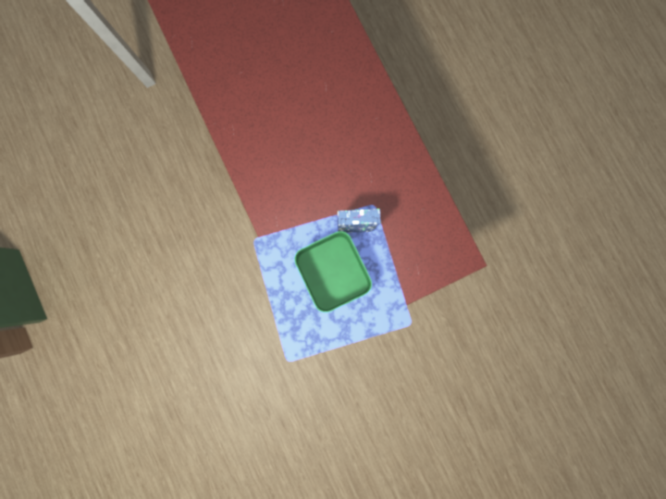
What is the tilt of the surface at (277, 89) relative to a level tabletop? 0°
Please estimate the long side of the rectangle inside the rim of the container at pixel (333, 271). 20.0 centimeters
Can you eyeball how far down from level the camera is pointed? 85°
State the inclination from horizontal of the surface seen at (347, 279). 0°
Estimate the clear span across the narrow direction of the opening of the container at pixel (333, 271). 17.7 centimeters
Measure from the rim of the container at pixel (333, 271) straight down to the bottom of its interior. 10.3 centimeters
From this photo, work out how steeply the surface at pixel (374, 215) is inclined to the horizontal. 0°
